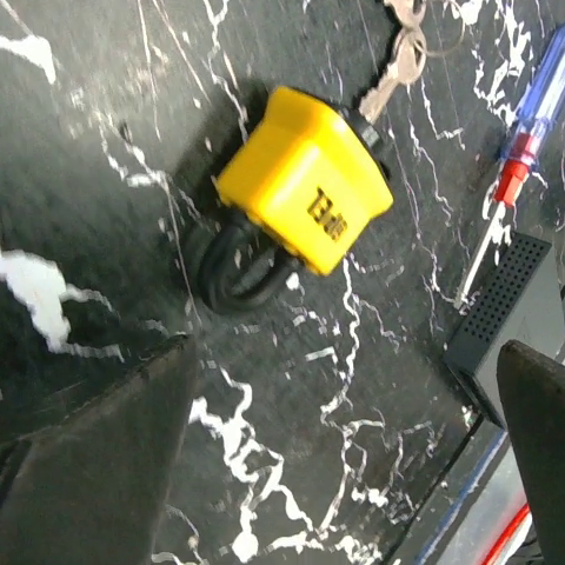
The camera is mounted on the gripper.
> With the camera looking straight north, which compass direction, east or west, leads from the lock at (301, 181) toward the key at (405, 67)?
east
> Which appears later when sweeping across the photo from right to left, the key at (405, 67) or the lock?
the lock
